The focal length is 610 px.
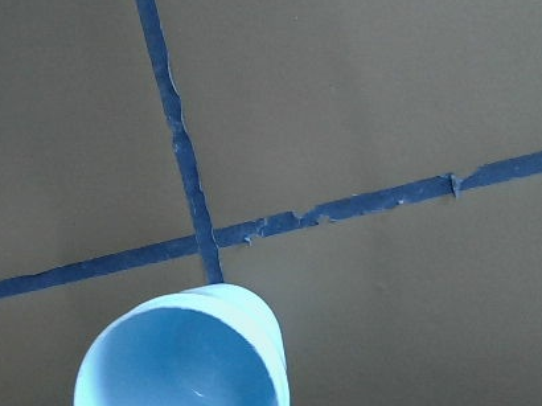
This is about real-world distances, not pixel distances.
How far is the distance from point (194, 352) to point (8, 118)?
6.32 inches

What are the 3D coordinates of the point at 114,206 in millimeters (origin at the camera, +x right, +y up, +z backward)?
(-83, -2, -318)

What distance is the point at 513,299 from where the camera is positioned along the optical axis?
11.77 inches

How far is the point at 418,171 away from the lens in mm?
300

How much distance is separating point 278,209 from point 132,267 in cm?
8.3

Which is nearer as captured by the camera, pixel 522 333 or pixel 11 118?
pixel 522 333

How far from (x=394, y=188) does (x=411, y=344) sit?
0.247ft

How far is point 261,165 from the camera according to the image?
309 millimetres

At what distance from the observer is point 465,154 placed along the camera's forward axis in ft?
0.977

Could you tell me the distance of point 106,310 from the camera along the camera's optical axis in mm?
322

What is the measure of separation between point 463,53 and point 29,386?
0.282 m

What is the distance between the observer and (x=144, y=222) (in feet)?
1.039

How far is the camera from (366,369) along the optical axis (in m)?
0.308

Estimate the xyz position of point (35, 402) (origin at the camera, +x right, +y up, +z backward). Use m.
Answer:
(-0.127, -0.108, -0.329)

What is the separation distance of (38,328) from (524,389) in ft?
0.802

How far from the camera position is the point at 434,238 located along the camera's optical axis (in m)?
0.301

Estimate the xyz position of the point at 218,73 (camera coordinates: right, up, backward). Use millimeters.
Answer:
(-27, 66, -309)

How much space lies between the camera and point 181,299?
254mm

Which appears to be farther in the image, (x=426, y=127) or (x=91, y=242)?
(x=91, y=242)

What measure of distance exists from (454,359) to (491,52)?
0.147 m

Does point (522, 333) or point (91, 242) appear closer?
point (522, 333)
